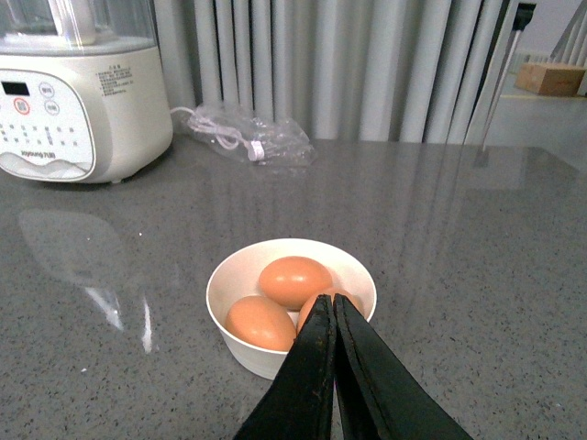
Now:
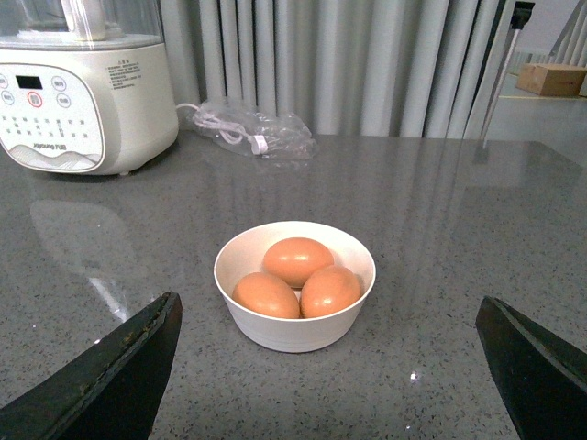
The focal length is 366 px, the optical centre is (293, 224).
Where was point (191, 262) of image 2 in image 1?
[183, 279]
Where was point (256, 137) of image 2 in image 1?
[252, 143]
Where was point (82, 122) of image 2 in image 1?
[71, 129]
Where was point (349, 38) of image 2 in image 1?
[349, 41]
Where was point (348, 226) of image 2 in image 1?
[347, 240]
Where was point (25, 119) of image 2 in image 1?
[12, 126]
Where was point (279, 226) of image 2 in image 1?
[275, 244]
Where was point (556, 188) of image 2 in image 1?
[559, 197]
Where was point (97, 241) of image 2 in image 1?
[86, 256]
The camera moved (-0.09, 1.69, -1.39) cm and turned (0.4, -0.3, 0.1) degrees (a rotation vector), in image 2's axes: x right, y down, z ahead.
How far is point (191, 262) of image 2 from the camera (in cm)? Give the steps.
Match in image 1: (183, 279)
Lens distortion: small
With the camera's turn undone = (183, 279) rotated by (-0.4, 0.3, -0.1) degrees = (185, 282)
Parallax in y = 282 - 262 = 20 px
Pixels from centre = 282 - 224 = 58 px
Depth = (focal length * move down - pixels from centre * move ahead) / parallax = (366 * 1.69 - 58 * (-1.39)) / 20 = (618.54 - (-80.62)) / 20 = 699.16 / 20 = 35.0 cm
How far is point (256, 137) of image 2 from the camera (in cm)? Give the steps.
Match in image 1: (252, 143)
Lens distortion: small
With the camera's turn undone = (252, 143) rotated by (-0.4, 0.3, -0.1) degrees = (254, 146)
Parallax in y = 146 - 137 = 9 px, too small to triangulate
Depth ~ 59.2 cm
